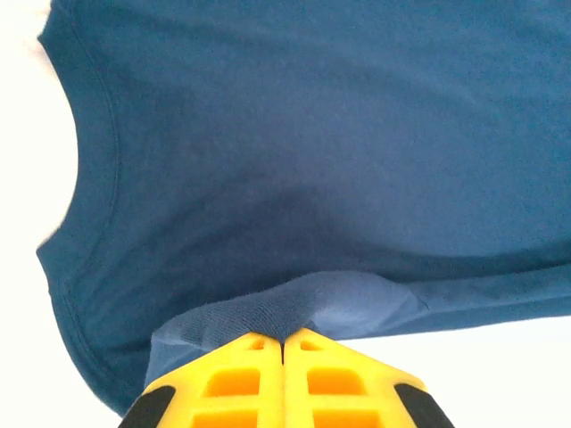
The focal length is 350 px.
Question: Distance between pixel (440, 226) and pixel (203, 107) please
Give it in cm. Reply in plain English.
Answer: The estimated distance from pixel (203, 107) to pixel (440, 226) is 22.3 centimeters.

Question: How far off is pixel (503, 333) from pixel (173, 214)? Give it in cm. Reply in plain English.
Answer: Between pixel (173, 214) and pixel (503, 333), the distance is 32.1 centimeters.

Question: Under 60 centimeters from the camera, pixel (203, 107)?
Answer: yes

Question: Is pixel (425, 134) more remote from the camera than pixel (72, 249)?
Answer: yes

